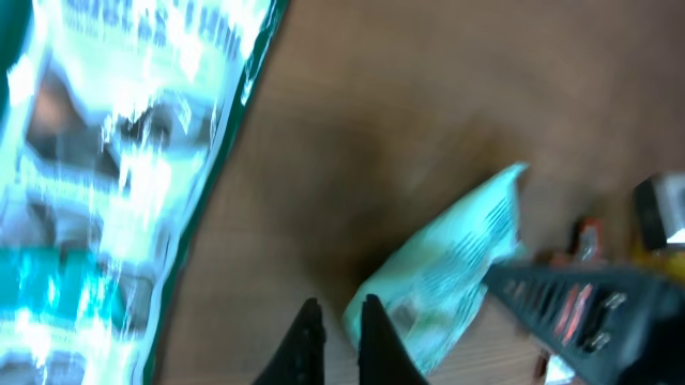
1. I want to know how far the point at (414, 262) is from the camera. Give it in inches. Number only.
6.8
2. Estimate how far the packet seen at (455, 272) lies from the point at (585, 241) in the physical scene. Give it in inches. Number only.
6.8
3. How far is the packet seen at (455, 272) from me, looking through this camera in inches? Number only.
7.2
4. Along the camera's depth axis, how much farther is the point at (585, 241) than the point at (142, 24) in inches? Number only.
7.0
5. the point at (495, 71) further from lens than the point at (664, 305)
Yep
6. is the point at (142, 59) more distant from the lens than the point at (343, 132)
Nope
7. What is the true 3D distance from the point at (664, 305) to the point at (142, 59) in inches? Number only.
9.5
